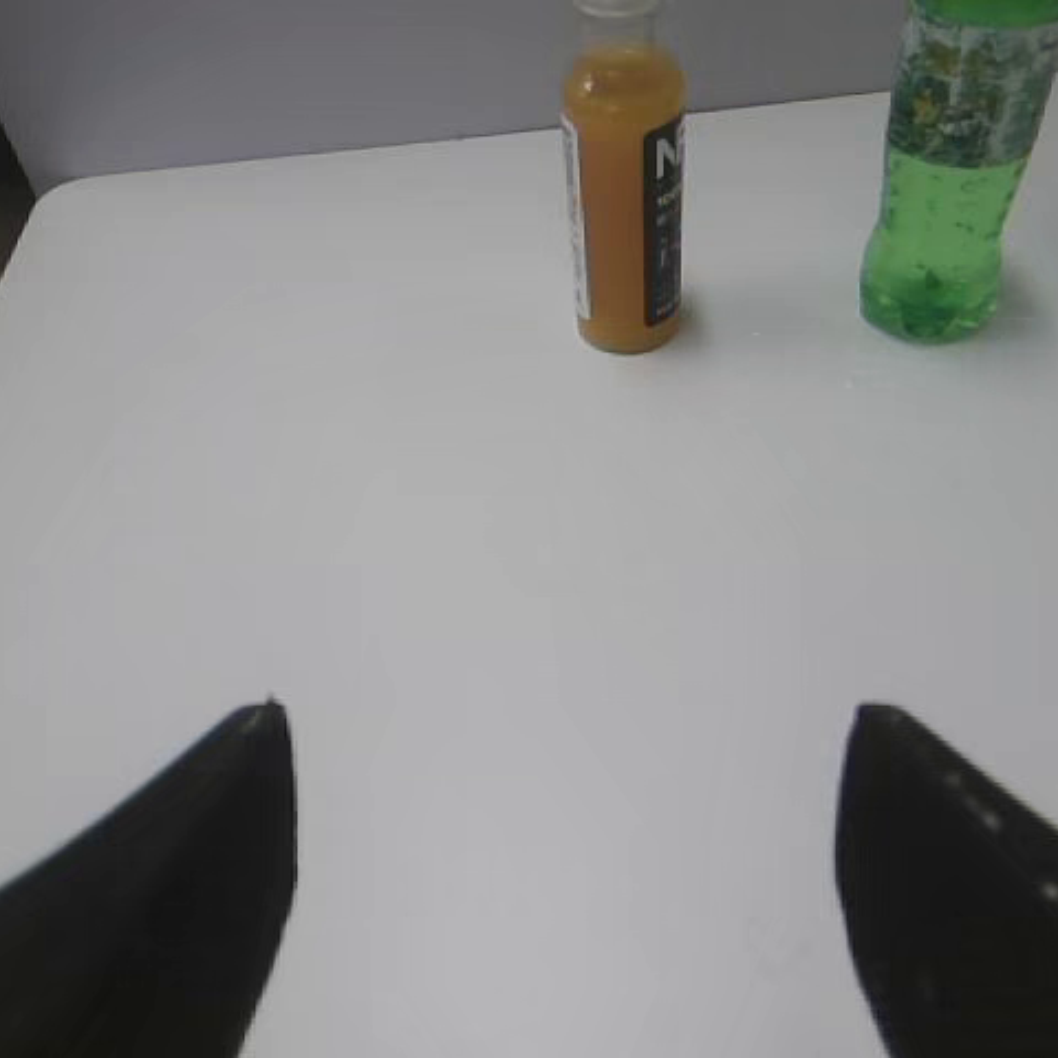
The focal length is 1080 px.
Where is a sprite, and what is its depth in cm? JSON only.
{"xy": [955, 179], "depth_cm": 41.1}
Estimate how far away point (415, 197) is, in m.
0.574
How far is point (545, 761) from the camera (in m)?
0.344
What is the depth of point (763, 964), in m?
0.299
